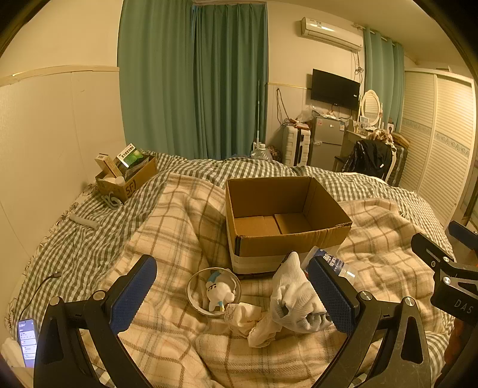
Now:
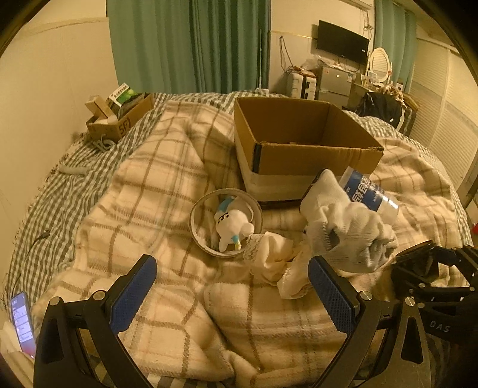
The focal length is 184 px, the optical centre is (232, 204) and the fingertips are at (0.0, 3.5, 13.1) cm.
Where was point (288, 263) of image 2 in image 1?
[257, 323]
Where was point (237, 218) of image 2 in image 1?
[222, 289]
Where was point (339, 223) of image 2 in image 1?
[287, 301]
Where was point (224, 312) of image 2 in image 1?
[209, 354]
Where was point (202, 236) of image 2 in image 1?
[196, 299]
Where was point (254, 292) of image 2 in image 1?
[231, 341]
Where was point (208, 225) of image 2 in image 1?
[201, 291]
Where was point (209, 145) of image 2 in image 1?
[203, 222]
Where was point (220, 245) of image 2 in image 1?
[209, 306]
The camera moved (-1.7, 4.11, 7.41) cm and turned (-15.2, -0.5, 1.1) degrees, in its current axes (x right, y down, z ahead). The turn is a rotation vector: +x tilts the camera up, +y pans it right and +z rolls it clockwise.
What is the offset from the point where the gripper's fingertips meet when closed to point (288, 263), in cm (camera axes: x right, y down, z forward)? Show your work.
In image 1: (257, 323)
Lens distortion: large, but it mostly cancels out here
Without the rotation = (257, 323) rotated by (15.2, 0.5, -1.1) degrees = (257, 262)
Disparity in x = 257 - 288 = -31 px
Pixels from centre = 257 - 232 = 25 px
Depth = (focal length × move right - pixels from centre × move ahead) / disparity = (184 × (-1.7) - 25 × 7.41) / (-31) = (-312.8 - 185.25) / (-31) = -498.05 / (-31) = 16.1 cm
Right of the camera ≈ 5.3 cm
Down from the camera ≈ 5.6 cm
From the fingertips = (right, down, depth) - fingertips = (5.3, 5.6, 16.1) - (0.0, 3.5, 13.1) = (5.3, 2.1, 3.0) cm
Would the fingertips close on that exact spot? no
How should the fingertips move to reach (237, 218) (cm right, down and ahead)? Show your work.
In image 1: (222, 289)
Lens distortion: too large to triangulate
Depth by eye ≈ 21.3 cm
Right of the camera = (x - centre x) × depth / focal length = (237 - 232) × 21.3 / 184 = 0.6 cm
Down from the camera = (y - centre y) × depth / focal length = (218 - 204) × 21.3 / 184 = 1.6 cm
From the fingertips = (right, down, depth) - fingertips = (0.6, 1.6, 21.3) - (0.0, 3.5, 13.1) = (0.6, -1.9, 8.2) cm
Would the fingertips close on that exact spot? no
